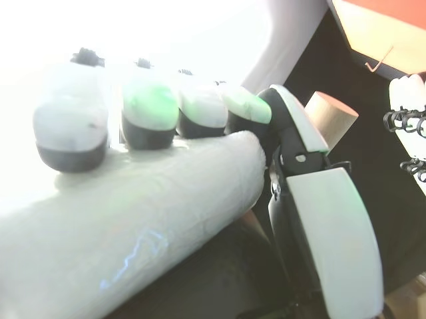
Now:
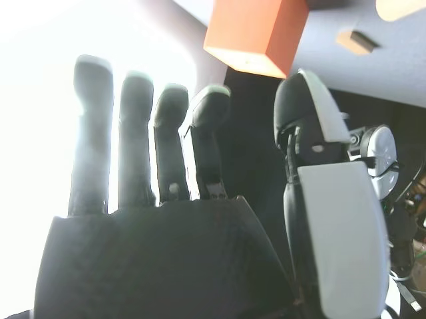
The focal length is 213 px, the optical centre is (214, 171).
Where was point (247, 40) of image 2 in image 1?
out of view
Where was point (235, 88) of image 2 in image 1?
[313, 68]
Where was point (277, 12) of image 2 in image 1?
out of view
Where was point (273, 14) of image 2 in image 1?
out of view
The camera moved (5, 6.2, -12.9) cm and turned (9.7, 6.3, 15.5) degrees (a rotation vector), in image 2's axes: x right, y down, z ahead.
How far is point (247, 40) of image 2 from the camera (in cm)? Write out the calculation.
Match in image 1: out of view, so can't triangulate
Estimated depth ≈ 26.4 cm
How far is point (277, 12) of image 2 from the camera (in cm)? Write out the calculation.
Match in image 1: out of view, so can't triangulate
Estimated depth ≈ 24.5 cm
